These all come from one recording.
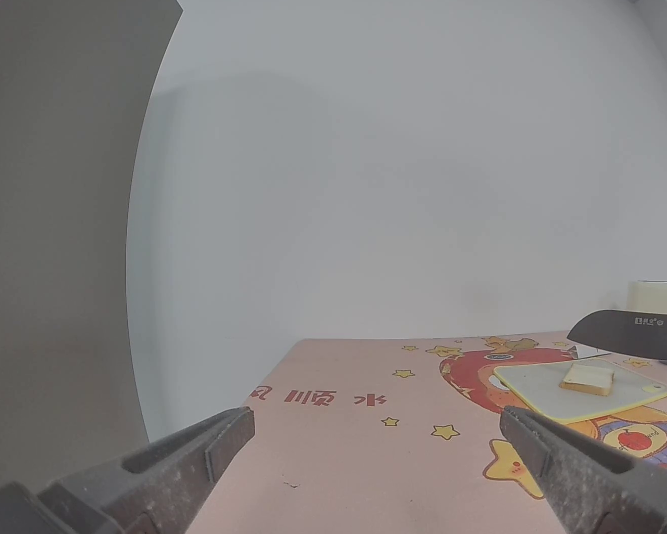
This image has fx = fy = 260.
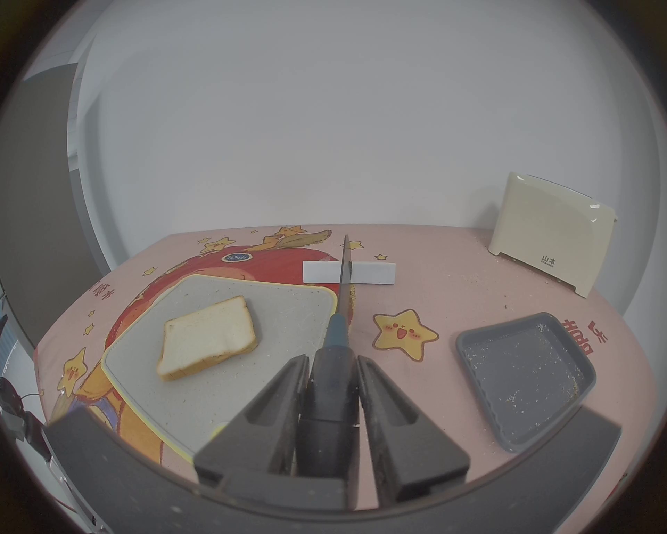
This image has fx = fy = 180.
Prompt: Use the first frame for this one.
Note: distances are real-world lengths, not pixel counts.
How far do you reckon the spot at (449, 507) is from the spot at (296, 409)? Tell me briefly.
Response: Close to 217 millimeters.

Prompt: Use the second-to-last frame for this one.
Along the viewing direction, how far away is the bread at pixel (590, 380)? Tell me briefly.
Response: About 257 millimeters.

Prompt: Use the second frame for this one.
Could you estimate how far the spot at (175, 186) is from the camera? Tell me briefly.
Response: 422 millimeters.

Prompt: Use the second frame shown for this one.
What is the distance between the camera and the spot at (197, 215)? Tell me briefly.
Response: Around 467 millimeters.

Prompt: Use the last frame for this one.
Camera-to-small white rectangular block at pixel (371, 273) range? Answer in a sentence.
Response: It's roughly 219 millimeters from the lens.

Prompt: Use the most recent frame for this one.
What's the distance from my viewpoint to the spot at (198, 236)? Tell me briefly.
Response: 444 millimeters, roughly.

